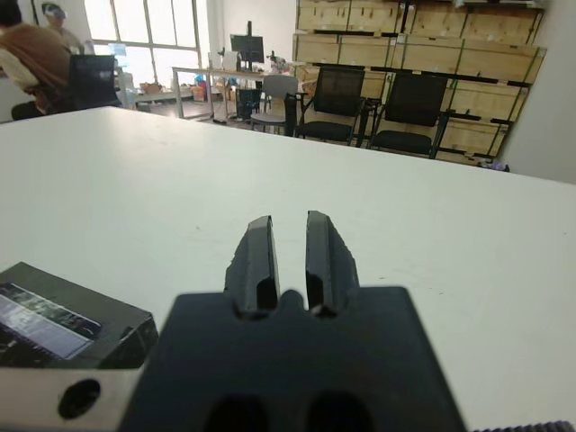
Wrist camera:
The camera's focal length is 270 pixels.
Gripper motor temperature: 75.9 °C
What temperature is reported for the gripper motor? The reported gripper motor temperature is 75.9 °C.
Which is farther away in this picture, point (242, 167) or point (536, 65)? Point (536, 65).
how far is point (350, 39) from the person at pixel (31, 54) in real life 2874 millimetres.
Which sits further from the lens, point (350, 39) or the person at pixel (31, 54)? Point (350, 39).
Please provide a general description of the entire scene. A dark two-fingered gripper extends over a largely empty white tabletop, with a dark, box-shaped object at the lower left. Beyond the table are several chairs, a desk with a monitor, and large wooden panels or crates stacked against the wall. Two people are visible at the upper left, near a bright window.
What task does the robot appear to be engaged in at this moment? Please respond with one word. Idling
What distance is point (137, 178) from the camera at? 390 millimetres.
